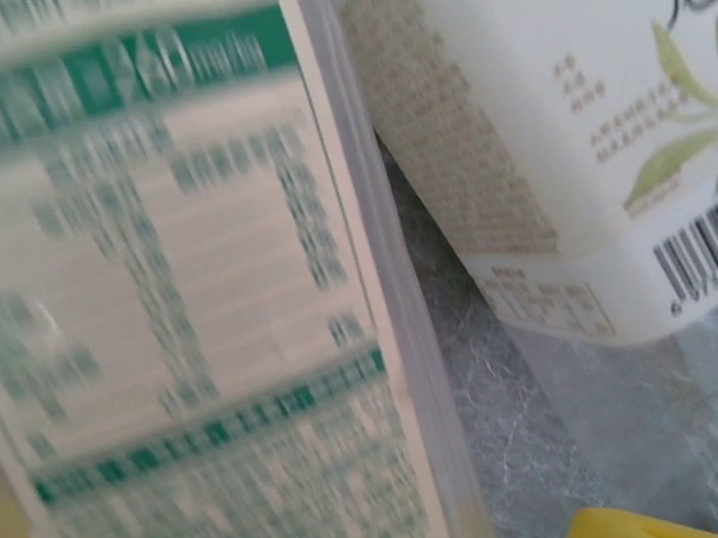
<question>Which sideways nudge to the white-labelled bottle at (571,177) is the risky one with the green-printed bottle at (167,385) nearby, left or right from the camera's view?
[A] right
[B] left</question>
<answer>B</answer>
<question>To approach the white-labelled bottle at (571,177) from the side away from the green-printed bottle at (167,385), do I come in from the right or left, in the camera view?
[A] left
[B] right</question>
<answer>B</answer>
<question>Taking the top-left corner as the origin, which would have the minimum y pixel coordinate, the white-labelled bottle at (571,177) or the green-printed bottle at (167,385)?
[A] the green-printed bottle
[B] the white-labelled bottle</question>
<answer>B</answer>
